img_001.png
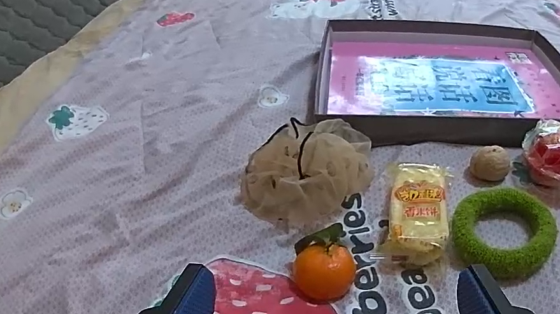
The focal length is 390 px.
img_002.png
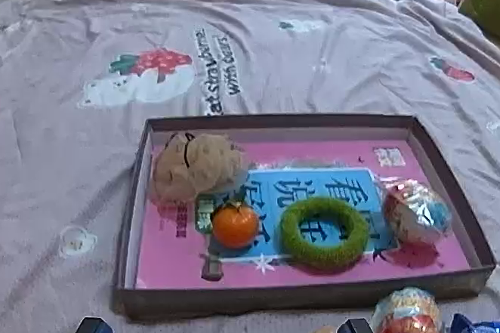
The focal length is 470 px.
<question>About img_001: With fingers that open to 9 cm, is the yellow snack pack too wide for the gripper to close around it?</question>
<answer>nope</answer>
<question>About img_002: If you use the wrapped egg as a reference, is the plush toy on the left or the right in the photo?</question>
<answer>left</answer>
